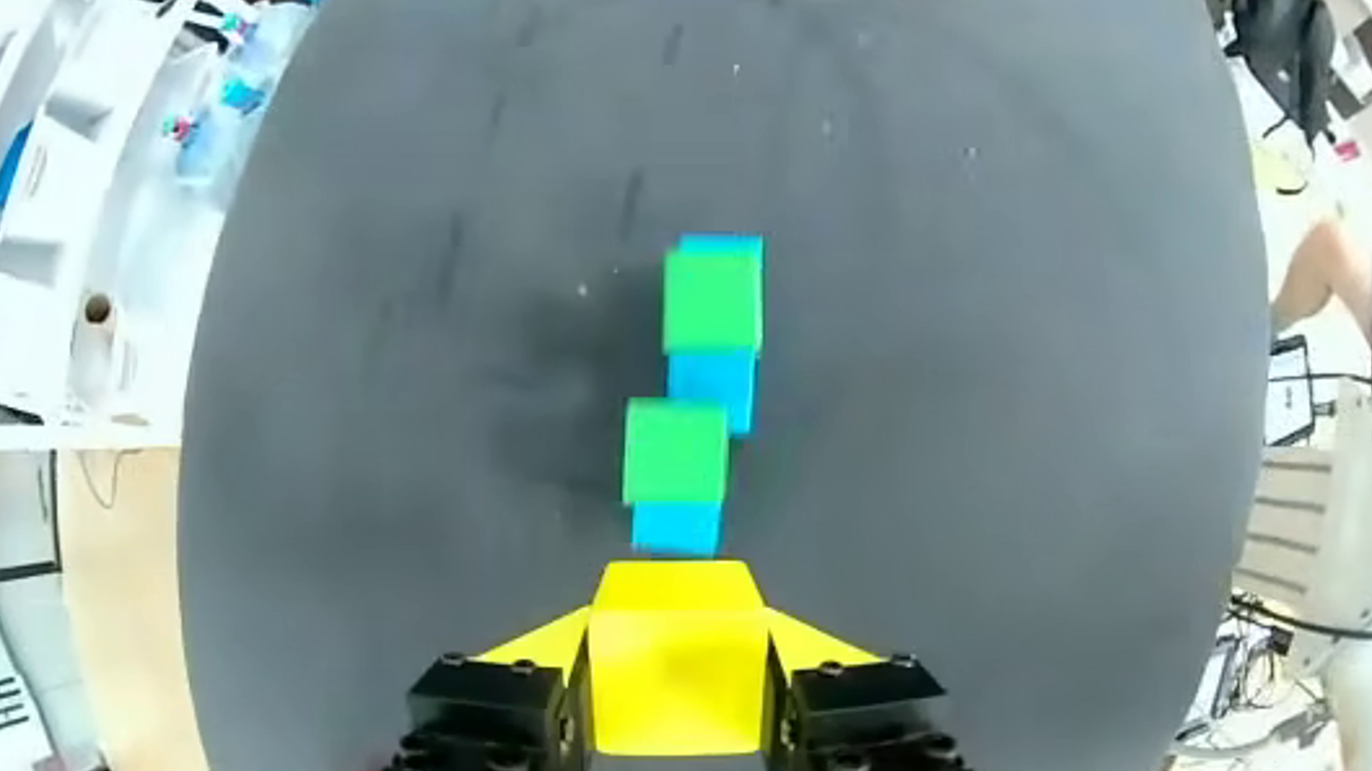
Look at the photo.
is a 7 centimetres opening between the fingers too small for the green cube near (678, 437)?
no

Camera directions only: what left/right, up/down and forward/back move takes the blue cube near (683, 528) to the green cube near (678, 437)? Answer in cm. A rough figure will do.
0 centimetres left, then 3 centimetres up, then 3 centimetres back

